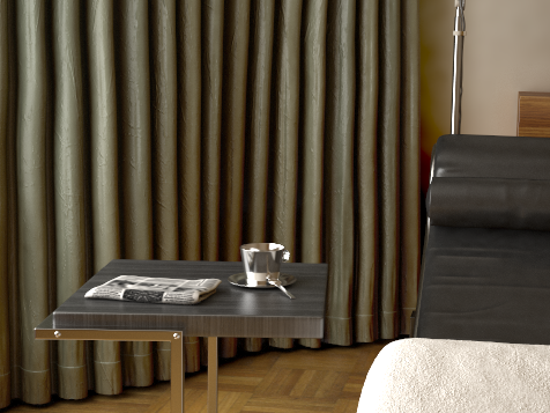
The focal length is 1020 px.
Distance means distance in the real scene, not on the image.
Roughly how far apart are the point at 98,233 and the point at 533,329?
128 cm

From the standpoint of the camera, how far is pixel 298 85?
3359 mm

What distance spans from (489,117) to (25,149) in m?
1.71

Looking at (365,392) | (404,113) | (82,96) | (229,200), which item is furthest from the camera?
(404,113)

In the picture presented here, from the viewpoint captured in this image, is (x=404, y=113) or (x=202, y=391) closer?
(x=202, y=391)

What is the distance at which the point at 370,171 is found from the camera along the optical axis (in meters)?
3.49

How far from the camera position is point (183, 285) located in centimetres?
216

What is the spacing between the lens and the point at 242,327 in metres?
2.00

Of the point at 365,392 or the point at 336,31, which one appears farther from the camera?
the point at 336,31

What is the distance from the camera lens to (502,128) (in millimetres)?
3739

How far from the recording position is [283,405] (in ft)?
9.85

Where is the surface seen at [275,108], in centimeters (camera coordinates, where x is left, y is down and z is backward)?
(0, -32, -338)

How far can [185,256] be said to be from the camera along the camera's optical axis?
3.20m

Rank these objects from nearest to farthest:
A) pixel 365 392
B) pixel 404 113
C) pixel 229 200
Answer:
1. pixel 365 392
2. pixel 229 200
3. pixel 404 113

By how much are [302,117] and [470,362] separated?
1.81 meters

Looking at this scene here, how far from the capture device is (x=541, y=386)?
1.65 metres

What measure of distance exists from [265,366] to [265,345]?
0.24 m

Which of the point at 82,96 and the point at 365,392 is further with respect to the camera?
the point at 82,96

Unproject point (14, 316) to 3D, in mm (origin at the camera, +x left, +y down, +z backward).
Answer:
(729, 309, -3001)

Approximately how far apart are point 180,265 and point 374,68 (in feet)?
4.27

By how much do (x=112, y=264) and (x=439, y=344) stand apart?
923 mm

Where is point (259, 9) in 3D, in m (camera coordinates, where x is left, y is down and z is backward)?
(0.05, -0.63, -3.26)

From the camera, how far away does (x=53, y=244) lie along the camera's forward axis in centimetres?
300
